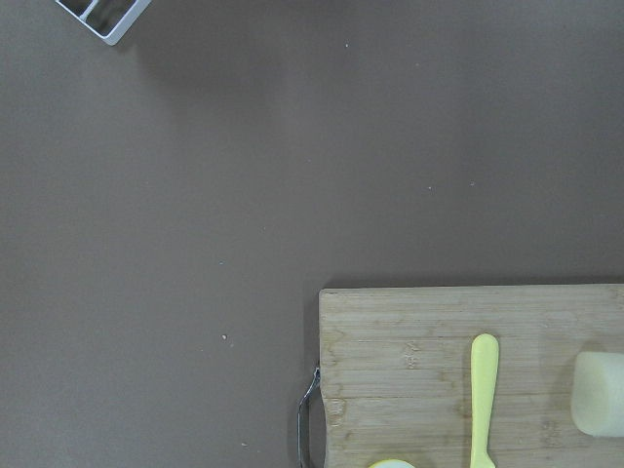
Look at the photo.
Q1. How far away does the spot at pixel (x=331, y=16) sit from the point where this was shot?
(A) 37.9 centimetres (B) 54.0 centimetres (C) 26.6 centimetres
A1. A

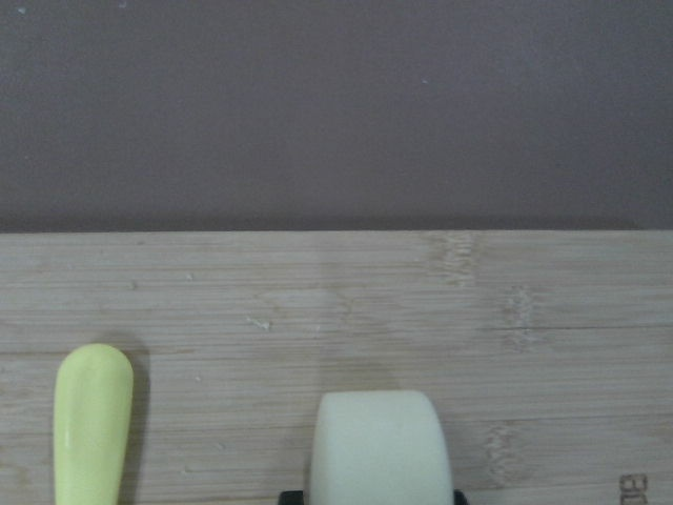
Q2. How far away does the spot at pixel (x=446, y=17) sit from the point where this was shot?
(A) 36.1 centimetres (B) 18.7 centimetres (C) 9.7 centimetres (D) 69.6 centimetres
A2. B

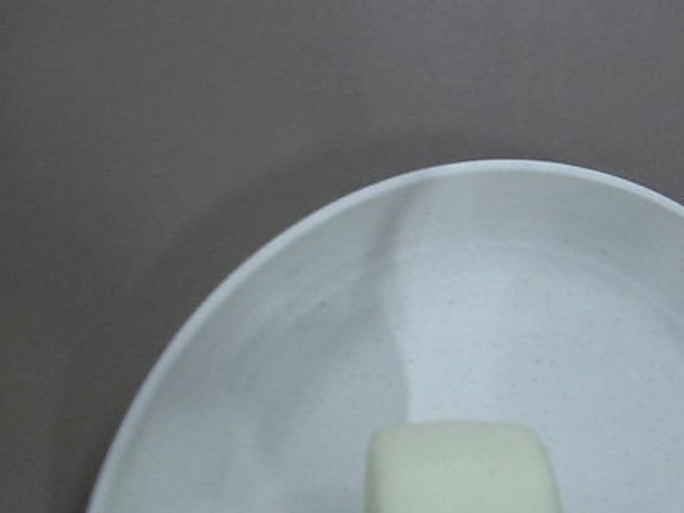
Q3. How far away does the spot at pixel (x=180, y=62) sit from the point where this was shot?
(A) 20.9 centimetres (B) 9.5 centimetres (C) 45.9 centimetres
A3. A

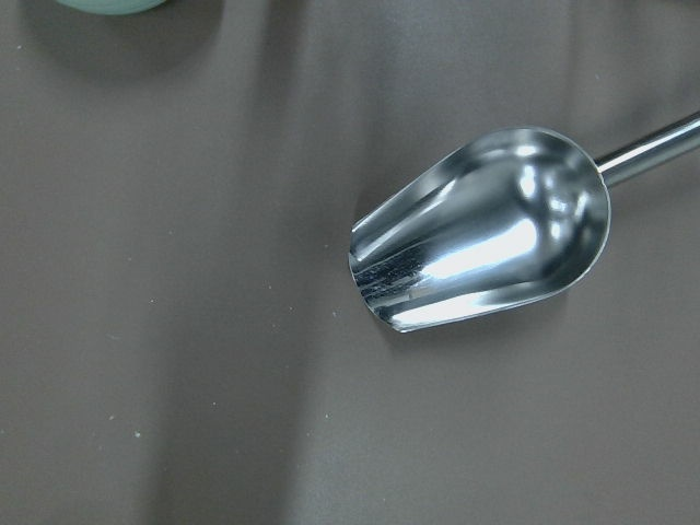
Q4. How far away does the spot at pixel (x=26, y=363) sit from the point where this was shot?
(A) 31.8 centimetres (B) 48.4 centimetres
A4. A

